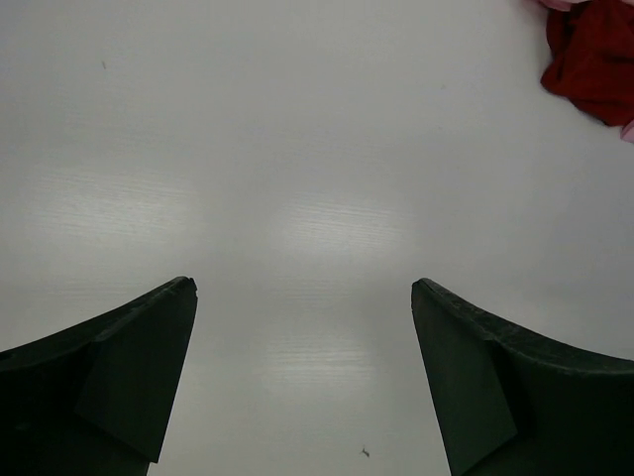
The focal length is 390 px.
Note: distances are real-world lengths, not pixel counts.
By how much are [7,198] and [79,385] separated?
33.9 cm

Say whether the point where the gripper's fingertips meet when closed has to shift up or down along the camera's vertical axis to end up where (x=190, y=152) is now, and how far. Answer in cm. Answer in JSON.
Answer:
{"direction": "up", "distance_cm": 10.5}

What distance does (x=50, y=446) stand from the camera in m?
0.070

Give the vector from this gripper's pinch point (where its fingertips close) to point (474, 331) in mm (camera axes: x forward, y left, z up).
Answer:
(-56, -43, -5)

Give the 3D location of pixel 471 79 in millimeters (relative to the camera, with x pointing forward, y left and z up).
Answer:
(481, -189, 205)

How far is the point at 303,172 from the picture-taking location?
0.413 metres

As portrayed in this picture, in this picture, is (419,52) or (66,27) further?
(419,52)

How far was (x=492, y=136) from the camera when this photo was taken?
1.615 ft

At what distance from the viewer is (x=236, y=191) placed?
1.279 feet

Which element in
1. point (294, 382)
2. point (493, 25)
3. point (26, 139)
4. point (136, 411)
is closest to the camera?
point (136, 411)

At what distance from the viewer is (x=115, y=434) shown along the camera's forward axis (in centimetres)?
9.1

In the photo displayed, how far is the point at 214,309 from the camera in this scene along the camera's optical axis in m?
0.381

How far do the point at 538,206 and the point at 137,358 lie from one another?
54.3 centimetres

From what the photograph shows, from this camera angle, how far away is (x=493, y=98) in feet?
1.617

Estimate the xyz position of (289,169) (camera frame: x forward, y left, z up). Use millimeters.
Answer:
(408, 32, 78)

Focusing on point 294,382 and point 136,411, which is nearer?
point 136,411

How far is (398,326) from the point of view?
44.6 cm

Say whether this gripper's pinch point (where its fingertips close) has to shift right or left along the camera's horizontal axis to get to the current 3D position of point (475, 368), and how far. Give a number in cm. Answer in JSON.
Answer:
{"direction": "right", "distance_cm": 4.3}

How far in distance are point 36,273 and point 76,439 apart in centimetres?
32.5

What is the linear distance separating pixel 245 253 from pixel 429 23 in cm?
35.1

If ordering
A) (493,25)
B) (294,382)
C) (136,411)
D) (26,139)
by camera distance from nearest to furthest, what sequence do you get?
(136,411), (26,139), (294,382), (493,25)

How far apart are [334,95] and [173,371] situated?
36.6 centimetres

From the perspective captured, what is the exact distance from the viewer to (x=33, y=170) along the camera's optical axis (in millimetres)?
334

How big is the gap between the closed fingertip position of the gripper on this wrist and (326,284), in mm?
271

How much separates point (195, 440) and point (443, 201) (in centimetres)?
37.5

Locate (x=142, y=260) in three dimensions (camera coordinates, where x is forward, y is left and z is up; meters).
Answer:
(0.361, 0.166, -0.016)

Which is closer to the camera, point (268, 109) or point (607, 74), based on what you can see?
point (268, 109)
